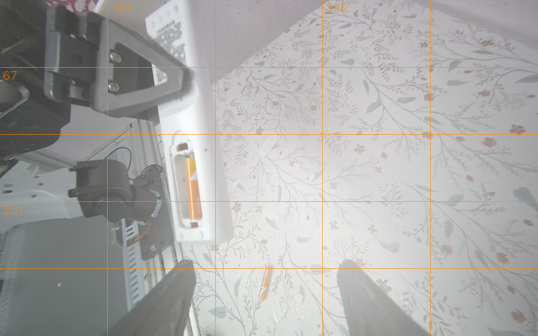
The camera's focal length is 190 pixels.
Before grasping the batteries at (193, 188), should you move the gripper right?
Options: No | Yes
No
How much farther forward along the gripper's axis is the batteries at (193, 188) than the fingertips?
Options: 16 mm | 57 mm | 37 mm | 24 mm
57 mm
